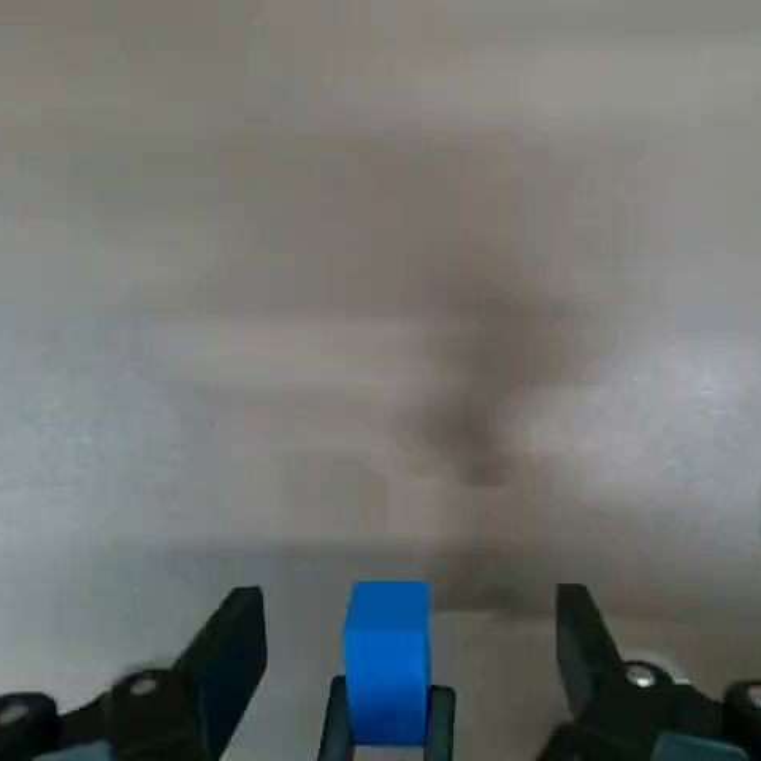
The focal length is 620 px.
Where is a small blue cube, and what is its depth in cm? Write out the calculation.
Position in the image: (386, 634)
Edge pixels: (344, 664), (428, 664)
Size in pixels = 428 − 344 = 84 px
True size ≈ 1.8 cm
Depth = focal length × true size ÷ size in pixels = 620 × 1.8 ÷ 84 = 13.3 cm
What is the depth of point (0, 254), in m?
0.164
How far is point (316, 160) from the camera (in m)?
0.153
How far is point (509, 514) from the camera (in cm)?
18.5
